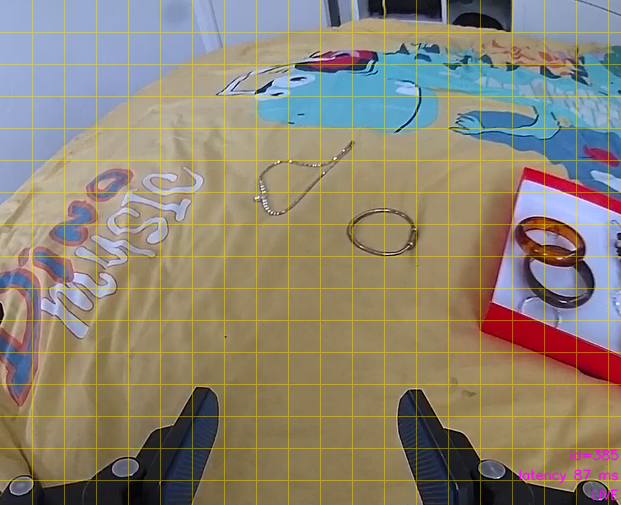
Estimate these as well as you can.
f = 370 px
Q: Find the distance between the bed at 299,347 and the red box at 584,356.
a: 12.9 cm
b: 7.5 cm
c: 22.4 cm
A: c
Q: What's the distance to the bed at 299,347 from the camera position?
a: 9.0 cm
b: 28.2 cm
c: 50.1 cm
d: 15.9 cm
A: b
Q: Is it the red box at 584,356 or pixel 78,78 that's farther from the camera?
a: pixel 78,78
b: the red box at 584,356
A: a
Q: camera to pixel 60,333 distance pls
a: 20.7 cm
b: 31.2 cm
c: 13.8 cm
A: b
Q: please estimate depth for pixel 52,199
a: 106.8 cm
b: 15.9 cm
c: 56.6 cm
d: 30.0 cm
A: c
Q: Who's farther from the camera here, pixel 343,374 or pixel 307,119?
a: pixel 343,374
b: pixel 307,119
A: b
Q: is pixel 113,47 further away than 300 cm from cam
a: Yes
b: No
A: b
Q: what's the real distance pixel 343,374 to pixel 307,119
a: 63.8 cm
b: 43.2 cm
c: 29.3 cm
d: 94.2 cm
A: b
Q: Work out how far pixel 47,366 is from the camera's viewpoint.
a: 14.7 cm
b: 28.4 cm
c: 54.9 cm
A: b
